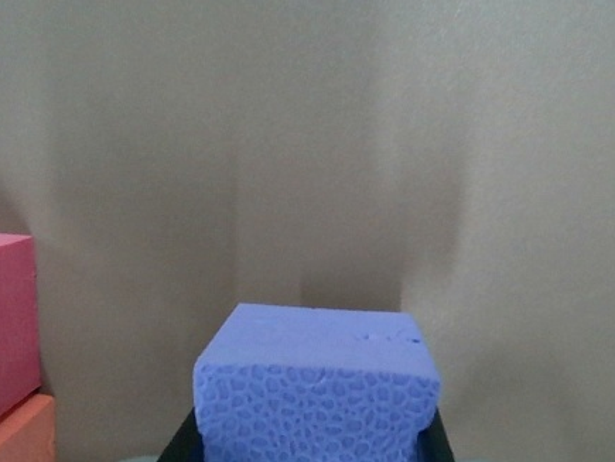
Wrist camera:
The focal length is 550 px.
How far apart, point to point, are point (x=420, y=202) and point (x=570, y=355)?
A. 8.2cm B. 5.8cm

A.

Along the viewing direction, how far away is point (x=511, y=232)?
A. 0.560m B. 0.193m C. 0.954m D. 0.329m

B.

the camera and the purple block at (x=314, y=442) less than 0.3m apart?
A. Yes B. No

A.

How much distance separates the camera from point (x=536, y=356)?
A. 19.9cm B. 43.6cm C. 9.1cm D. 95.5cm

A.

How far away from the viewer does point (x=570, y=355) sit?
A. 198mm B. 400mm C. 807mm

A.

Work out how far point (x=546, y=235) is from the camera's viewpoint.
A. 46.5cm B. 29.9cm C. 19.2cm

C.

